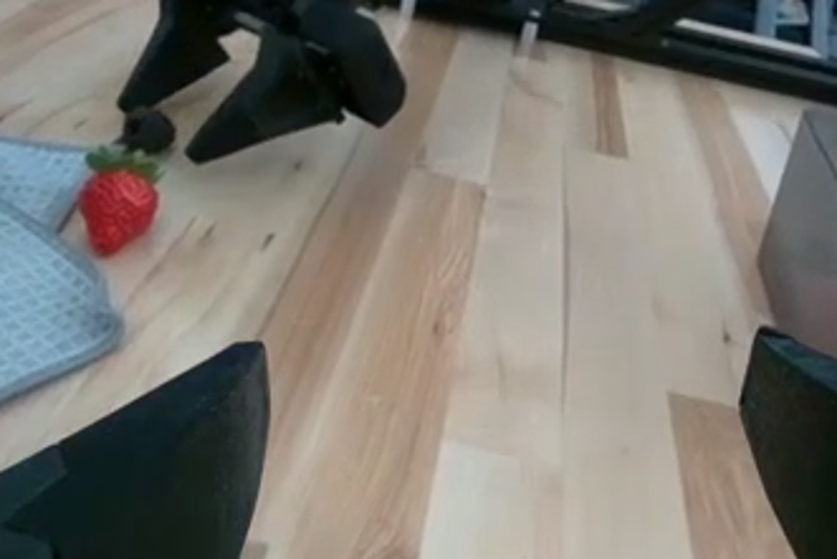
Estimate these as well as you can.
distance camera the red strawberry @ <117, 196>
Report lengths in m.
0.355 m
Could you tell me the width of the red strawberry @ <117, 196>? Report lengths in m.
0.033 m
